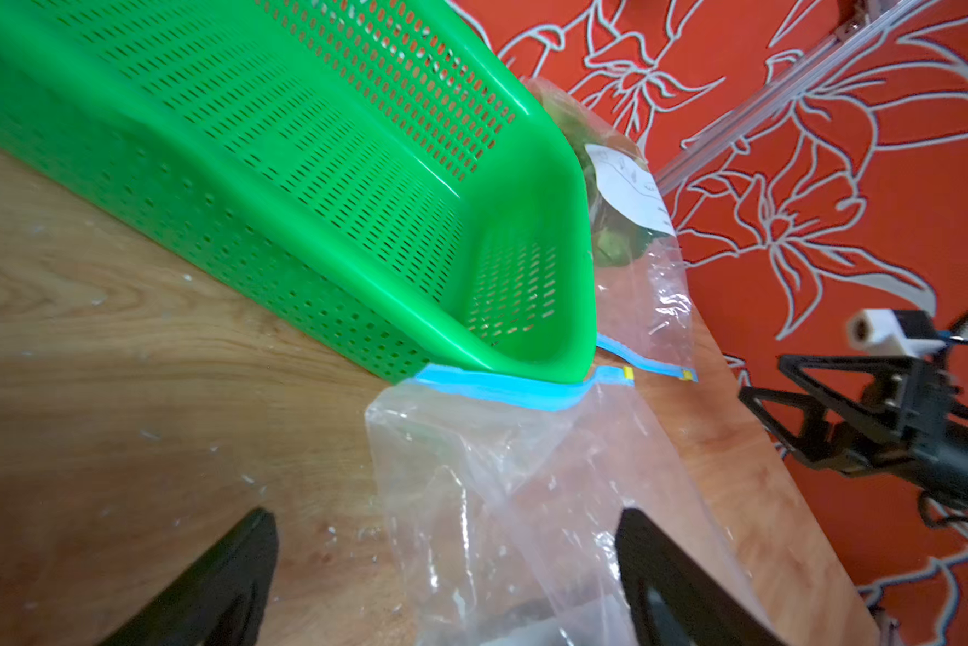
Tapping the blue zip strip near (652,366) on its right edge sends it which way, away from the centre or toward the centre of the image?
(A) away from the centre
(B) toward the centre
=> B
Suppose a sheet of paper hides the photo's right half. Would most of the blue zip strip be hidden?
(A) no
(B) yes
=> B
